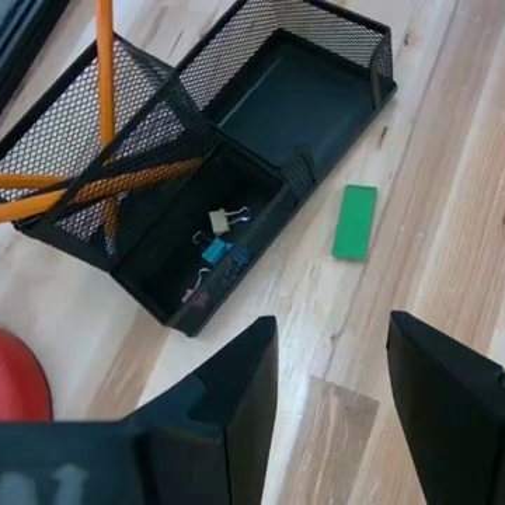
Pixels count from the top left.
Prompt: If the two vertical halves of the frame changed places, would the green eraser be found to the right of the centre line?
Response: no

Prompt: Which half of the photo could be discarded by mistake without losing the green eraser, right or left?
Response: left

